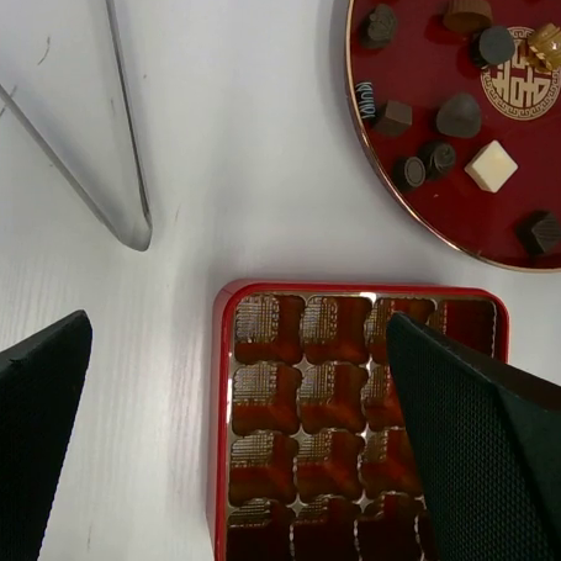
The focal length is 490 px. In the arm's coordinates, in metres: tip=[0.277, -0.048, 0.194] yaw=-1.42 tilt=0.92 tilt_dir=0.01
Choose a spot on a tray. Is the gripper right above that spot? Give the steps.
Tray: at (317, 481)
Spot straight below the gripper: (194, 301)
Offset right in the image ≈ 0.078 m
Offset up in the image ≈ -0.117 m
Image right, in the arm's axes = (cos(yaw), sin(yaw)) = (cos(-1.42), sin(-1.42)) = (0.150, -0.989)
Image up, in the arm's axes = (-sin(yaw), cos(yaw)) = (0.989, 0.150)
Move = offset right × image right + offset up × image up = 0.078 × (0.150, -0.989) + (-0.117) × (0.989, 0.150) = (-0.104, -0.095) m
Goal = tip + move = (0.277, -0.048) + (-0.104, -0.095) = (0.173, -0.143) m
Distance to move = √((-0.104)² + (-0.095)²) = 0.141 m
Lined up (within 0.02 m)? 0.141 ≥ 0.02, so no
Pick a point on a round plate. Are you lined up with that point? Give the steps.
Round plate: at (545, 120)
Spot straight below the gripper: (194, 301)
Offset right in the image ≈ 0.268 m
Offset up in the image ≈ 0.136 m
Image right, in the arm's axes = (cos(yaw), sin(yaw)) = (cos(-1.42), sin(-1.42)) = (0.150, -0.989)
Image up, in the arm's axes = (-sin(yaw), cos(yaw)) = (0.989, 0.150)
Move = offset right × image right + offset up × image up = 0.268 × (0.150, -0.989) + 0.136 × (0.989, 0.150) = (0.175, -0.245) m
Goal = tip + move = (0.277, -0.048) + (0.175, -0.245) = (0.452, -0.293) m
Distance to move = √(0.175² + (-0.245)²) = 0.301 m
Lined up (within 0.02 m)? 0.301 ≥ 0.02, so no
